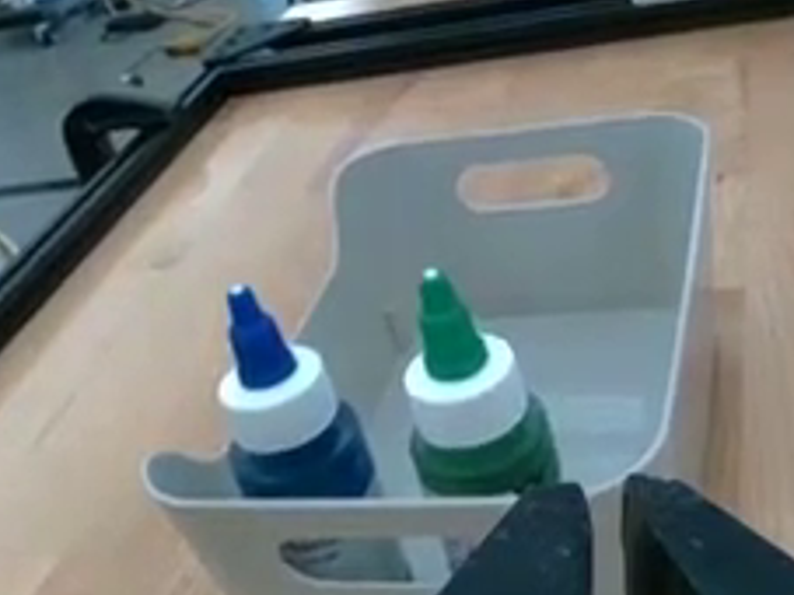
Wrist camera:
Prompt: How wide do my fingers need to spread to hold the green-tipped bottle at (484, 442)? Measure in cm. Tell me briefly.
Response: About 2.7 centimeters.

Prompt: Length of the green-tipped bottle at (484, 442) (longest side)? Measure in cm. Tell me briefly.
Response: About 5.4 centimeters, I think.

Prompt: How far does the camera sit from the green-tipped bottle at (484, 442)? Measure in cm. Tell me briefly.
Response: The depth is 26.4 centimeters.

